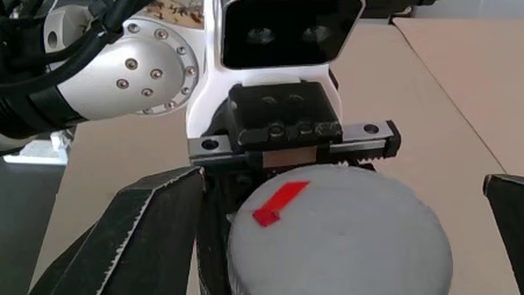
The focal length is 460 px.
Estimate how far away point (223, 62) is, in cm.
14.7
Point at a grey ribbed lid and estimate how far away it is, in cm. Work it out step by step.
Pixel: (339, 260)
Edge pixels: (227, 252), (449, 290)
Span in the image = √((449 − 227)² + (290 − 252)²) = 225 px
Actual span ≈ 4.5 cm
Distance = focal length × actual span / span in the image = 460 × 4.5 / 225 = 9.2 cm
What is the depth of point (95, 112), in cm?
23.0
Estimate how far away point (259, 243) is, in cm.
9.4
